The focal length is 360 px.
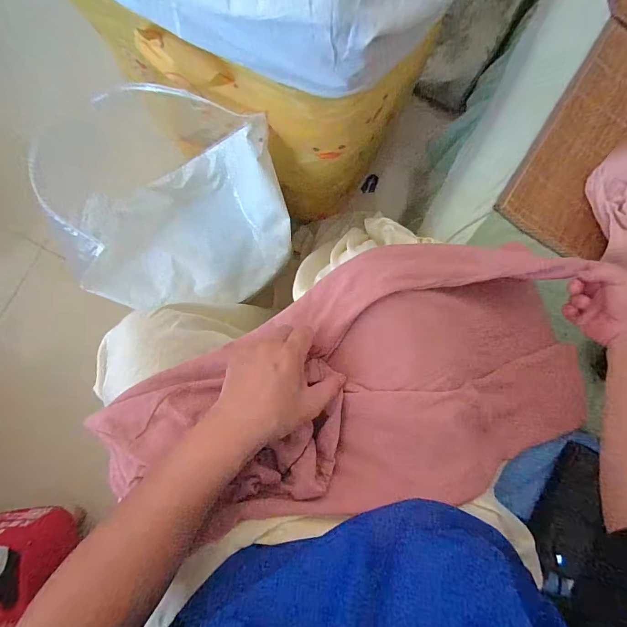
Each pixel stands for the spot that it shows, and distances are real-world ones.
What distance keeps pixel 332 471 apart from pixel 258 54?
1.376 feet

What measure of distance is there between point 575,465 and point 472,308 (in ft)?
0.786

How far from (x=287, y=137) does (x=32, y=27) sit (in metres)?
1.442

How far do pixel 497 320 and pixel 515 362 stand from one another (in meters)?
0.060

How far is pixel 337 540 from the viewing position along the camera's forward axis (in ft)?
1.052

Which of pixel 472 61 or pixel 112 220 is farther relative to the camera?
pixel 472 61

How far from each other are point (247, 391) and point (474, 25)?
100.6cm

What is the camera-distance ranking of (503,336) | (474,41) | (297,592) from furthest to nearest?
(474,41), (503,336), (297,592)

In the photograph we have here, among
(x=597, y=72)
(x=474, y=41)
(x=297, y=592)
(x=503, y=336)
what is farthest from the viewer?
(x=474, y=41)

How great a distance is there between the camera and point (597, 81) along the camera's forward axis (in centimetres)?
55.2

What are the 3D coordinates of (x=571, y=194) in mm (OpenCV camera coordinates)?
(382, -176, 534)

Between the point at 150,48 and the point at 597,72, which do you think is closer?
the point at 150,48

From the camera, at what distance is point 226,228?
67.3 centimetres

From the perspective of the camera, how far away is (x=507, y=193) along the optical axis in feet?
1.740

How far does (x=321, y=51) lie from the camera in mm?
305

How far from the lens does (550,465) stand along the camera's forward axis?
0.467 metres

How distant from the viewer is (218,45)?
387 mm

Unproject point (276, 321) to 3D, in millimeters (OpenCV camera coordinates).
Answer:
(-43, 9, 418)

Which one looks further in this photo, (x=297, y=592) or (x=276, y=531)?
(x=276, y=531)

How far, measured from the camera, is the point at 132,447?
35.7cm

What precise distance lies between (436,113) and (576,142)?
0.532 meters

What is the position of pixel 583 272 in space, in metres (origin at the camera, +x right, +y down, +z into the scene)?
(0.325, -0.049, 0.435)

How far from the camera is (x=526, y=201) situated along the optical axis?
0.530 m
